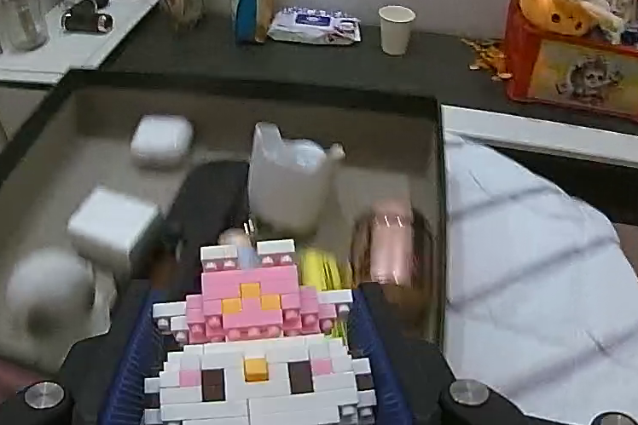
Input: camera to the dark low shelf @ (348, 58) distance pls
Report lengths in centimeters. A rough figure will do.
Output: The camera is 107 centimeters from the dark low shelf @ (348, 58).
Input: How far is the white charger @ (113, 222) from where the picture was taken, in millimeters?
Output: Close to 315 millimeters.
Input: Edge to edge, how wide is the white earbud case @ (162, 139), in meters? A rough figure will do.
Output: Around 0.05 meters across.
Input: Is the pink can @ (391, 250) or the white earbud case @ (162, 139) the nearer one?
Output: Closer: the pink can
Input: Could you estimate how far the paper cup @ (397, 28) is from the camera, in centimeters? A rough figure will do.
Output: Close to 103 centimeters.
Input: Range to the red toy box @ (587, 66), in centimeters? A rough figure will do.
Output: 83 centimeters, roughly.
